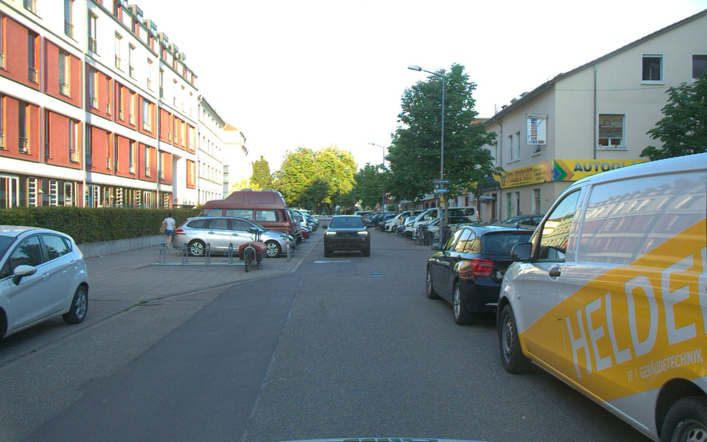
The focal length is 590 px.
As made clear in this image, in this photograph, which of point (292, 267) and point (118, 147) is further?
point (118, 147)

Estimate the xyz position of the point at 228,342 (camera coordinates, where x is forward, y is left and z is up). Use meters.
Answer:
(7.42, 1.63, -1.49)

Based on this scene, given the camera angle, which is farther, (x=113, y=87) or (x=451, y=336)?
(x=113, y=87)

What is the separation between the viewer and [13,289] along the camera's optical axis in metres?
7.26

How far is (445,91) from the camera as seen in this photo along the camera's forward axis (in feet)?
105

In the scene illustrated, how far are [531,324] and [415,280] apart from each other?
28.3 feet

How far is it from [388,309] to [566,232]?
17.4 ft

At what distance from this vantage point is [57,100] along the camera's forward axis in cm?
3258

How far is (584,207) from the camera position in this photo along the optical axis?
15.1 ft

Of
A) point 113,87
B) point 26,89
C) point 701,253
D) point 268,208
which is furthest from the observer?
point 113,87

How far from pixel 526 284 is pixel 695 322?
8.88ft

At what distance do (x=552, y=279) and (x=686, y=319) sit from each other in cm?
190

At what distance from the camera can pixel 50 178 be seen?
104ft

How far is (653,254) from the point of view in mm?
3489

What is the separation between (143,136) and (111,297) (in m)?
37.7

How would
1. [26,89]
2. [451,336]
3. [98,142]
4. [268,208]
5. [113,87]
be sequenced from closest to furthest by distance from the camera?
[451,336] < [268,208] < [26,89] < [98,142] < [113,87]

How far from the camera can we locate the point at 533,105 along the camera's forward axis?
110ft

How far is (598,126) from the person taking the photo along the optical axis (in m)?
30.2

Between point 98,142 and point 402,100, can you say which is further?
point 98,142

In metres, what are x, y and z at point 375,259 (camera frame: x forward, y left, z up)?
(21.08, -0.59, -1.41)

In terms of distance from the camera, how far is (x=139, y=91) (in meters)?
46.1

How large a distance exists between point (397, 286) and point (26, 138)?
24865 mm

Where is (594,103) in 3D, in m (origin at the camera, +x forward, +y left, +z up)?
(30.10, -11.92, 5.49)
